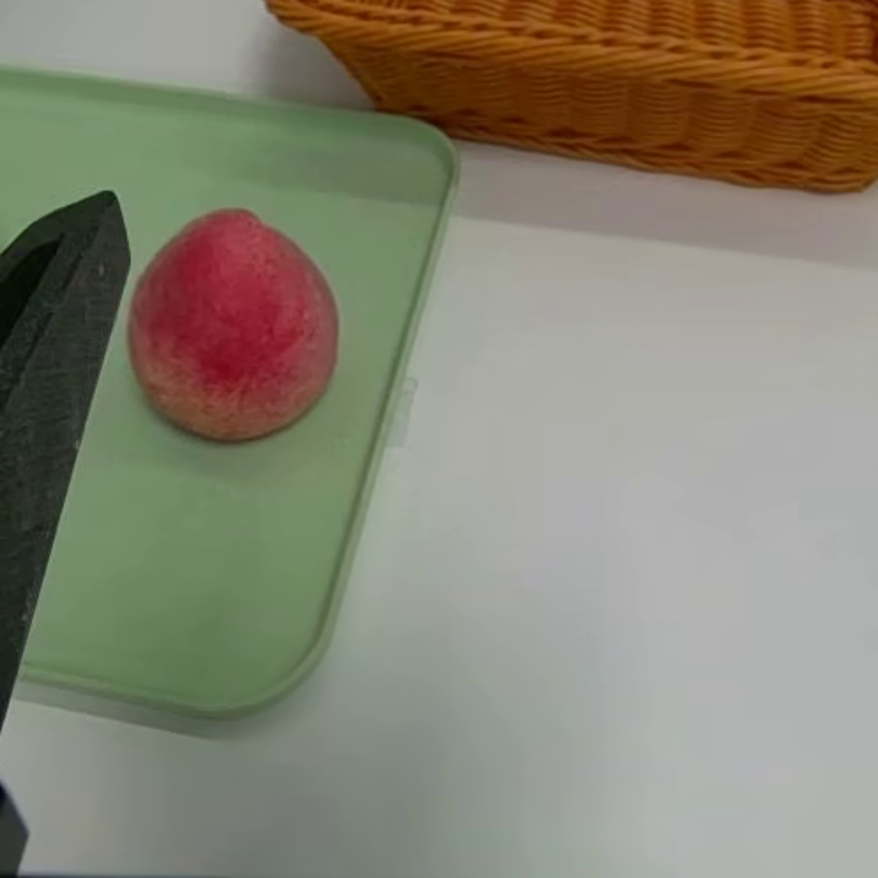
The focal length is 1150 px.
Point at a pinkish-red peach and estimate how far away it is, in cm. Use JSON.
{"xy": [235, 325], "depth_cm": 36.8}
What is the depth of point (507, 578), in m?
0.379
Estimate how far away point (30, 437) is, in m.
0.093
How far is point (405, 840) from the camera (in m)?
0.326
